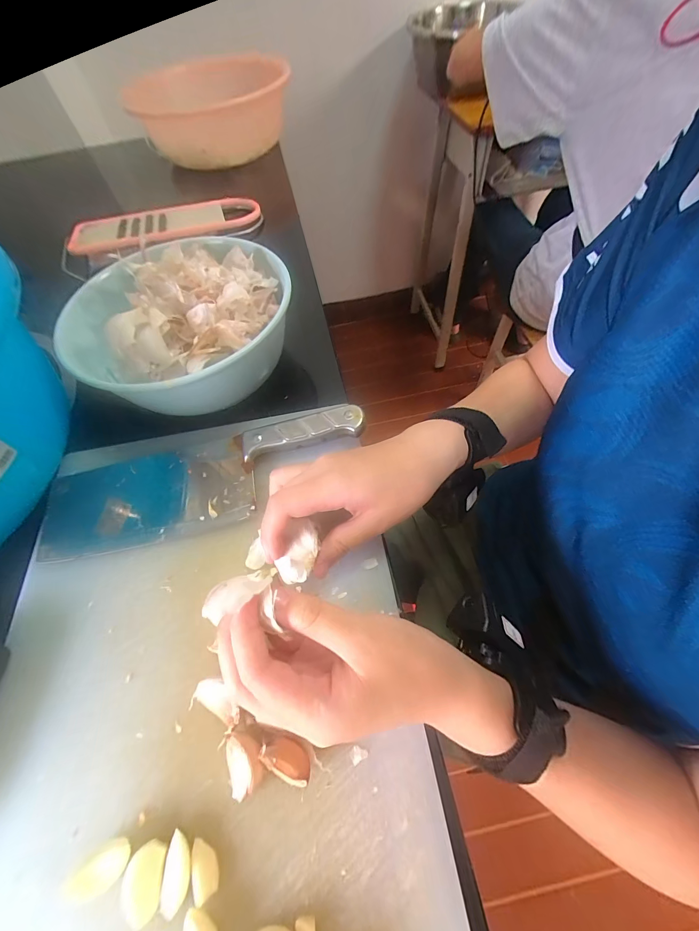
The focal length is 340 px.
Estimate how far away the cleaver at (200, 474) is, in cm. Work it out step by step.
Edge pixels: (48, 498), (361, 431)
Actual size ~ 26.6 cm
Apparent size = sqrt((361 - 48)**2 + (498 - 431)**2) = 320 px
Distance from the camera = focal length * actual size / apparent size = 340 * 26.6 / 320 = 28.3 cm
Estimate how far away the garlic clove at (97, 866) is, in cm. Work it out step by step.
Edge pixels: (67, 899), (129, 841)
Actual size ~ 4.4 cm
Apparent size = sqrt((129 - 67)**2 + (899 - 841)**2) = 85 px
Distance from the camera = focal length * actual size / apparent size = 340 * 4.4 / 85 = 17.6 cm
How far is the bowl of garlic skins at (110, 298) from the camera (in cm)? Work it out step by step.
Edge pixels: (54, 326), (286, 326)
Actual size ~ 22.2 cm
Apparent size = 286 - 54 = 232 px
Distance from the camera = focal length * actual size / apparent size = 340 * 22.2 / 232 = 32.5 cm
